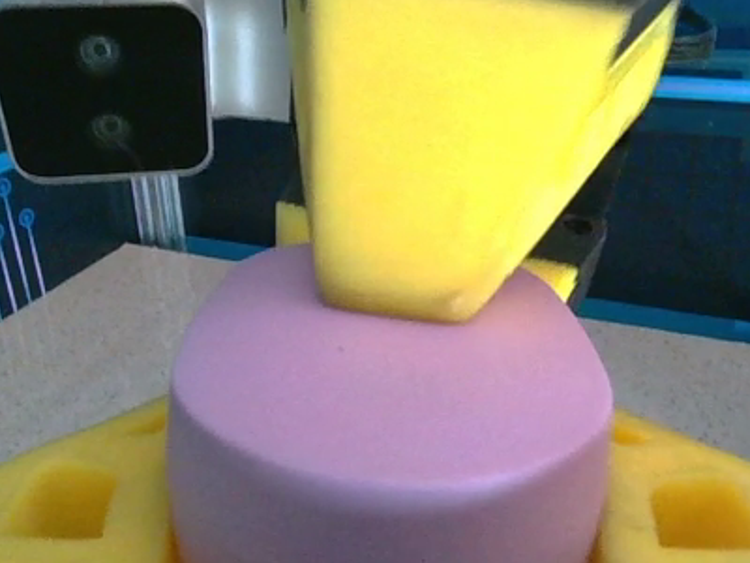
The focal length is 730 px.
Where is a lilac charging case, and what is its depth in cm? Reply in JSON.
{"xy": [385, 428], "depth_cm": 5.3}
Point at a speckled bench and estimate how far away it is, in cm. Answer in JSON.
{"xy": [19, 348], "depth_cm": 65.0}
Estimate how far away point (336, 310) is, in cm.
6.9
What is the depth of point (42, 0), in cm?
13.4
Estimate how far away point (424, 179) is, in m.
0.07
